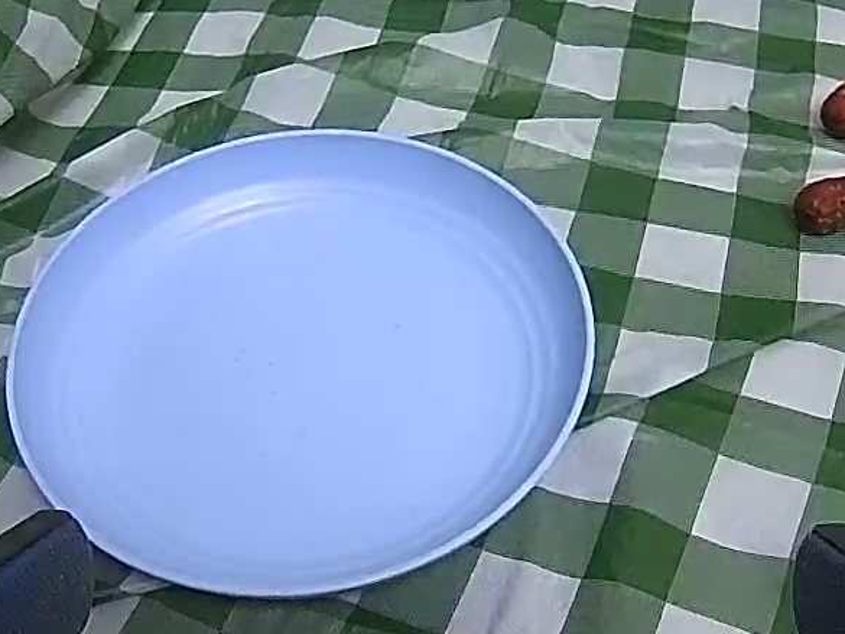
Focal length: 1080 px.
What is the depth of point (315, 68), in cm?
47.4
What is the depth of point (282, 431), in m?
0.35
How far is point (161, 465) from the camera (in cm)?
34.1
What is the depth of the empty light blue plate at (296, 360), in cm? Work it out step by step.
Real span ≈ 19.6 cm
Edges: (5, 364), (594, 364)
Apparent span = 594 - 5 = 589 px
Distance = focal length × real span / apparent span = 1080 × 19.6 / 589 = 35.9 cm
